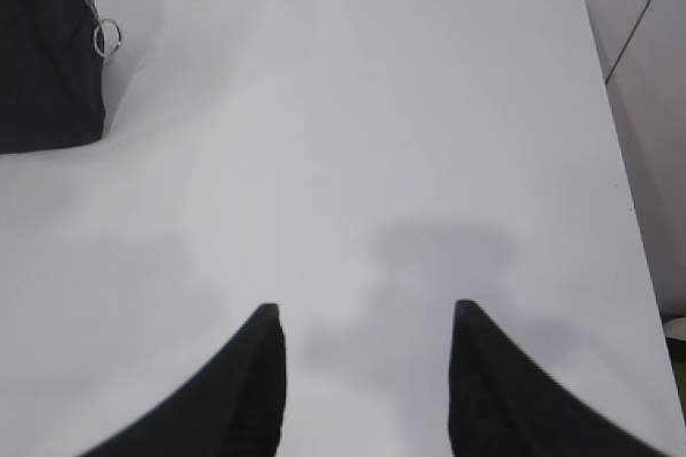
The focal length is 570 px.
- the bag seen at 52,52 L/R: left
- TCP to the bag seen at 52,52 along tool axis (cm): 30.9
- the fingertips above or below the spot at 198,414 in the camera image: above
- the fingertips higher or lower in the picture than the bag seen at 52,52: lower
